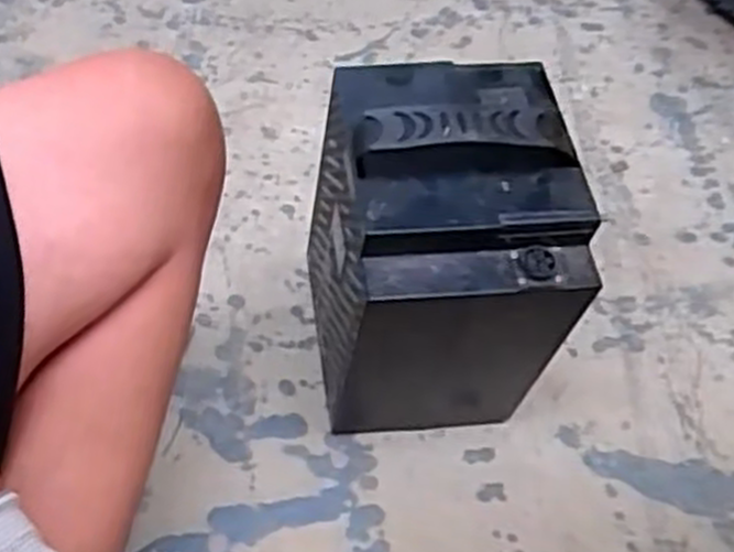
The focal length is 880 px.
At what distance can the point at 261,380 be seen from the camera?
2.591 ft

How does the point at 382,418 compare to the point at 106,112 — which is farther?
the point at 382,418

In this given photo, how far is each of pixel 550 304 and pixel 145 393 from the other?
0.910ft

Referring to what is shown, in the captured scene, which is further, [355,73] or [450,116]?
[355,73]

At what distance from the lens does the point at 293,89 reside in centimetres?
95.3

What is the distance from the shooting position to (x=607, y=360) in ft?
2.78

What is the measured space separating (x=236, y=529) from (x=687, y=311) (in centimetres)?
46.8

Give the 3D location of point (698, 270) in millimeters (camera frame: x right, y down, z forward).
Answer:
(318, -9, 914)

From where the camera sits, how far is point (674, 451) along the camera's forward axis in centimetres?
81.5

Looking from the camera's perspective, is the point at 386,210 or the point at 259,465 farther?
the point at 259,465

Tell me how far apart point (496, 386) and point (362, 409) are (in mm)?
117

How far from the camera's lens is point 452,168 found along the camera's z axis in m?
0.60

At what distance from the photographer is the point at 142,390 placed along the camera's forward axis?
0.49 metres

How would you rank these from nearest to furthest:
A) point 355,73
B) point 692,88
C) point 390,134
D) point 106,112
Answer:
point 106,112
point 390,134
point 355,73
point 692,88

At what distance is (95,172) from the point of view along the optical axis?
436 mm

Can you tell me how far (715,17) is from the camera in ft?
3.59

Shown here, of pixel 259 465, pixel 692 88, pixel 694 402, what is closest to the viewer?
pixel 259 465

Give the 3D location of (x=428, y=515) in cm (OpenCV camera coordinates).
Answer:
(4.6, 19.1, 75.5)

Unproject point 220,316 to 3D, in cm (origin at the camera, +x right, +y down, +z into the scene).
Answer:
(-13.7, 3.7, 81.3)

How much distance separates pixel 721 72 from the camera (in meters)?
1.06

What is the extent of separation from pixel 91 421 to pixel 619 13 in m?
0.87

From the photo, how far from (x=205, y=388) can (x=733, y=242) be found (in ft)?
1.79

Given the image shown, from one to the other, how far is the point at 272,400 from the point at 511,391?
0.20 m
